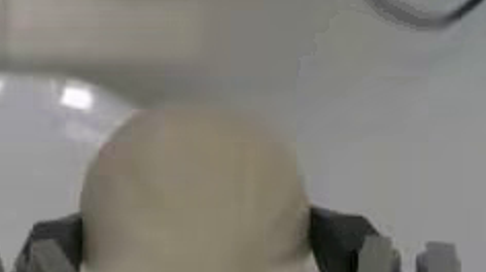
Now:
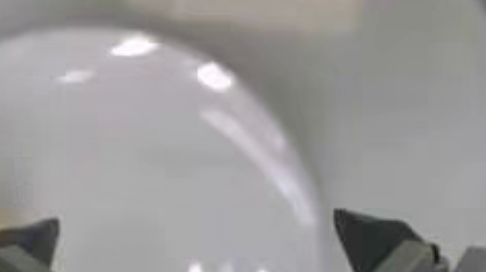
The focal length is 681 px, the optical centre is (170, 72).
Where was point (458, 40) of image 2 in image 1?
[350, 34]
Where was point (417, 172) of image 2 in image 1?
[329, 168]
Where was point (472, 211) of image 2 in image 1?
[390, 197]
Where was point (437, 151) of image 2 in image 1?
[346, 145]
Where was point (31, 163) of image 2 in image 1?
out of view
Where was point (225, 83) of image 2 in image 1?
[122, 110]
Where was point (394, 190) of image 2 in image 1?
[310, 189]
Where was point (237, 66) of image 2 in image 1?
[136, 92]
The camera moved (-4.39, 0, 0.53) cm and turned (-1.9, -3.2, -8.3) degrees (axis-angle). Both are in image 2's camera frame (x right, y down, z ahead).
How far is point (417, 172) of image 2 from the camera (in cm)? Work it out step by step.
Same point in image 1: (329, 168)
Lens distortion: small
Without the rotation = (329, 168) rotated by (1.9, 3.2, 8.3) degrees = (355, 171)
Parallax in x = 355 − 417 = -62 px
Pixels from centre = 355 − 170 = 185 px
Depth = (focal length × move right − pixels from centre × move ahead) / parallax = (681 × (-4.39) − 185 × 0.53) / (-62) = (-2989.59 − 98.05) / (-62) = -3087.64 / (-62) = 49.8 cm
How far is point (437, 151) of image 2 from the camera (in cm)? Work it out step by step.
Same point in image 1: (346, 145)
Lens distortion: small
Without the rotation = (346, 145) rotated by (1.9, 3.2, 8.3) degrees = (375, 151)
Parallax in x = 375 − 437 = -62 px
Pixels from centre = 375 − 170 = 205 px
Depth = (focal length × move right − pixels from centre × move ahead) / parallax = (681 × (-4.39) − 205 × 0.53) / (-62) = (-2989.59 − 108.65) / (-62) = -3098.24 / (-62) = 50.0 cm
